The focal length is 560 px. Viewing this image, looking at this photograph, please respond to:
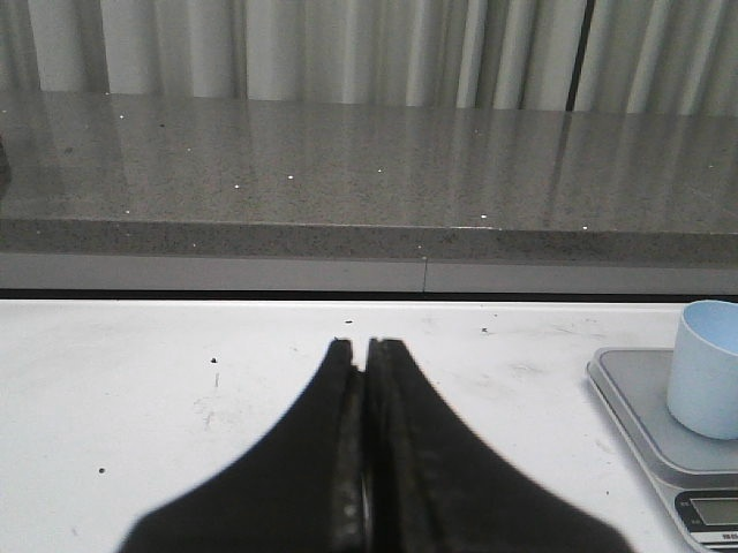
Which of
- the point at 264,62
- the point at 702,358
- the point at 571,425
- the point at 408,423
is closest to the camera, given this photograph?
the point at 408,423

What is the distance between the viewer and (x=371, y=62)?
45.10 inches

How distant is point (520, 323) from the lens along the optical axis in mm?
621

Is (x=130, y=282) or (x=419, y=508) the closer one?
(x=419, y=508)

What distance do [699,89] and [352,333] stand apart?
100.4 centimetres

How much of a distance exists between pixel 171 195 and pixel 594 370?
496mm

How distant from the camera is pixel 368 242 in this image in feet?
2.044

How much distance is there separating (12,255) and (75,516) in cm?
34.3

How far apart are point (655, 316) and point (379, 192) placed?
349 millimetres

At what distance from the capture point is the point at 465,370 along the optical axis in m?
0.545

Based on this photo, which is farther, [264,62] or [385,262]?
[264,62]

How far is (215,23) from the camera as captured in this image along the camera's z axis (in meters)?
1.104

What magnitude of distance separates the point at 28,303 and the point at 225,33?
70.4cm

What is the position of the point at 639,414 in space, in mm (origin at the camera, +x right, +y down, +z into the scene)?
(211, 128, 446)

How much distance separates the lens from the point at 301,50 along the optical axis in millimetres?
1169

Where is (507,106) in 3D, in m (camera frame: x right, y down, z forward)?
(0.287, -0.301, 1.182)

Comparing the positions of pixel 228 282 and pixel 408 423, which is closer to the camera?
pixel 408 423

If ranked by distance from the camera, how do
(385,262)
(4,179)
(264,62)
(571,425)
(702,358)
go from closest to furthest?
(702,358) → (571,425) → (385,262) → (4,179) → (264,62)

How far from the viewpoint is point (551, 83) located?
1162mm

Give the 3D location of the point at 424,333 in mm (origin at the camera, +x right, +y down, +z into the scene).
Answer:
(58, 87, 598)

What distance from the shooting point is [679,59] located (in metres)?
1.168

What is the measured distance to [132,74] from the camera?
1.130m

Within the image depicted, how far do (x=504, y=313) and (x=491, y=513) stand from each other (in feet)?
1.949
